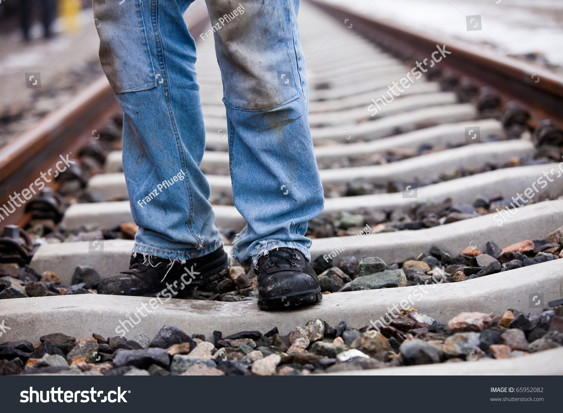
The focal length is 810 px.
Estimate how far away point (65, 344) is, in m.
1.330
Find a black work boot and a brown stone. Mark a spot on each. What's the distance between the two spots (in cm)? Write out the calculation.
Black work boot: pixel (164, 275), depth ≈ 151.5 cm
Brown stone: pixel (469, 322), depth ≈ 127.6 cm
Difference across the image ≈ 51.8 cm
Depth difference = 151.5 − 127.6 = 23.9 cm
Total distance = √(difference across the image² + depth difference²) = √(51.8² + 23.9²) = 57.0 cm
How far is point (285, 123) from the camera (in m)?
1.377
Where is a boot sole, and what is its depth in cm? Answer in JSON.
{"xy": [201, 278], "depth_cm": 154.4}
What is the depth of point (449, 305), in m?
1.330
